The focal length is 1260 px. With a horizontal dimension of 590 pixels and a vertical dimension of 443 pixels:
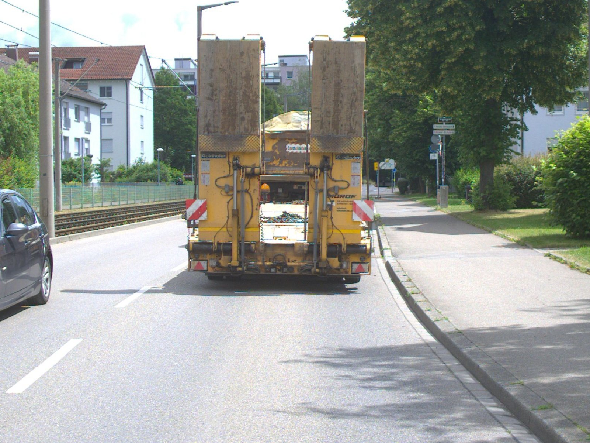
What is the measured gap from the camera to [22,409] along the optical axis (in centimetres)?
821

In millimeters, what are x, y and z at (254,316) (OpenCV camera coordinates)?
(-452, 1047, 13989)

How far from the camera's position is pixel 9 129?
68.2 m

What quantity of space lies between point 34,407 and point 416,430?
8.23ft

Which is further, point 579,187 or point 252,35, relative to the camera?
point 579,187

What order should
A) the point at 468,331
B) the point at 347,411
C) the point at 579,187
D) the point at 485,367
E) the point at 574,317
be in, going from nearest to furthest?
1. the point at 347,411
2. the point at 485,367
3. the point at 468,331
4. the point at 574,317
5. the point at 579,187

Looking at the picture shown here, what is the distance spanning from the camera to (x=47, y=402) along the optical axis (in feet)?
28.3

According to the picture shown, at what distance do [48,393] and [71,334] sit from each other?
10.6ft

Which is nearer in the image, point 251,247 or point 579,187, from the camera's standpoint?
point 251,247

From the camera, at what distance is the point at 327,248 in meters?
16.7

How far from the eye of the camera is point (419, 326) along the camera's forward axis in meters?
13.4

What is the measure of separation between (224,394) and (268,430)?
4.66 feet

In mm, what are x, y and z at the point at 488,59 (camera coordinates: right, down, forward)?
(6562, -5420, 42876)

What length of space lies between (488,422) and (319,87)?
9.04m

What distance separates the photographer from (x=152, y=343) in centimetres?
1156

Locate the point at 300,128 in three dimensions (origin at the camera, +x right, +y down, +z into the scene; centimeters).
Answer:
(11, -203, 2782)

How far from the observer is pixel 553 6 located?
4305cm

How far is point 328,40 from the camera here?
16601 mm

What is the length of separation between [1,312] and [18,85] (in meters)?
59.4

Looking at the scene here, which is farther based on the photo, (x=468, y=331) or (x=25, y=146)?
(x=25, y=146)

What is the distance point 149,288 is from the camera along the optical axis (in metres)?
17.2

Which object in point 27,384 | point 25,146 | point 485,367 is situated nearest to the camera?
point 27,384

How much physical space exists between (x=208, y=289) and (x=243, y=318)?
3.46 metres
